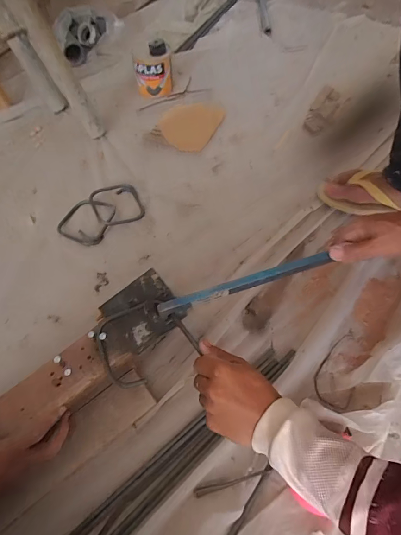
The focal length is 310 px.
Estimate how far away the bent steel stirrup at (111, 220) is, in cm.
62.4
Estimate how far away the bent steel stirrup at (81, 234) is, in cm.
61.4
